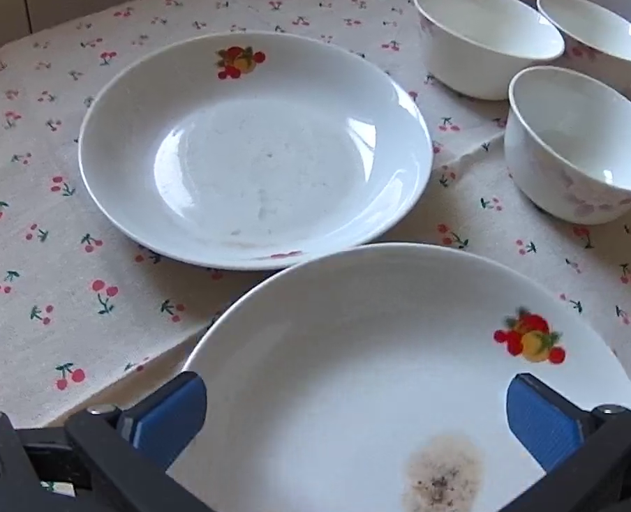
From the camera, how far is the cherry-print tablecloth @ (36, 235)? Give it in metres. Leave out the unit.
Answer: 0.240
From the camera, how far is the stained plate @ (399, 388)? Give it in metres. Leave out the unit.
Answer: 0.204
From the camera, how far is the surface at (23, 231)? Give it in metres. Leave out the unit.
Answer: 0.240
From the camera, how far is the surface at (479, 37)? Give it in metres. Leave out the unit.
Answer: 0.371
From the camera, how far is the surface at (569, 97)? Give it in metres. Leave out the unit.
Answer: 0.297
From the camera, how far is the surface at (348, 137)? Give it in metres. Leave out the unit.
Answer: 0.300
